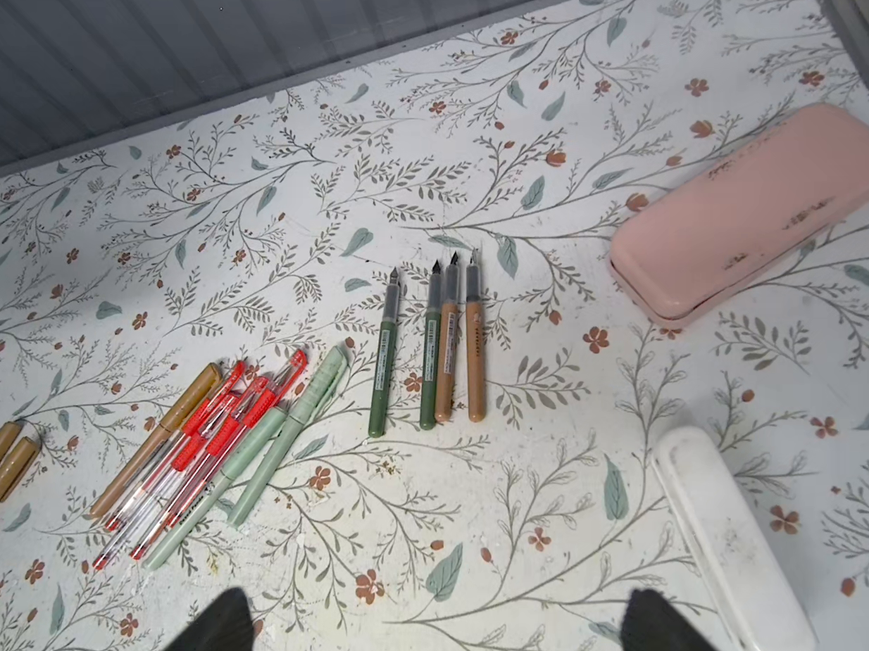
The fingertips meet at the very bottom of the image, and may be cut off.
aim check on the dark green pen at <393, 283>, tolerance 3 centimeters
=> No
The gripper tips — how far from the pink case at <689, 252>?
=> Around 26.5 centimeters
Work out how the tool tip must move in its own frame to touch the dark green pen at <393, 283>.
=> Left 4.3 centimeters, then down 3.4 centimeters, then forward 28.5 centimeters
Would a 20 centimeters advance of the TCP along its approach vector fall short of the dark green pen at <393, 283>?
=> Yes
